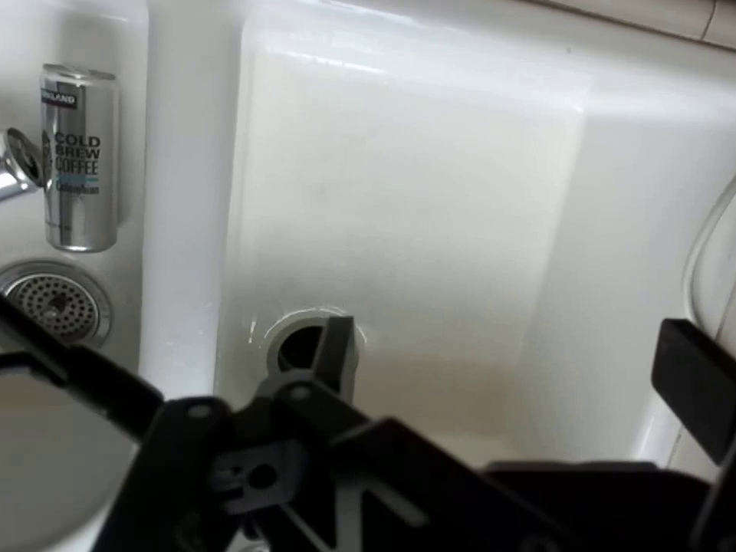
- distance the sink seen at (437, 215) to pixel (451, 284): 95 millimeters
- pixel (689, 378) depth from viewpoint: 138 millimeters
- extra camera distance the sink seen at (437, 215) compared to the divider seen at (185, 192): 252 millimeters
